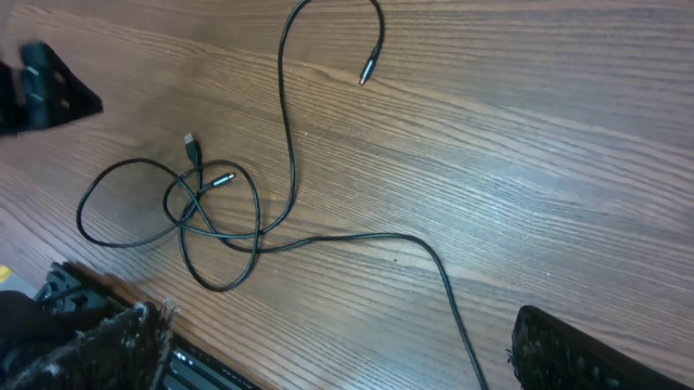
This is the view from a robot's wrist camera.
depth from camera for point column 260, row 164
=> Roughly 430 millimeters.
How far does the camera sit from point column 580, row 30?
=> Roughly 334 millimeters.
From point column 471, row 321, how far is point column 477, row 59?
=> Roughly 262 millimeters.
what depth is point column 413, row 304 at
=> Roughly 346 millimeters.
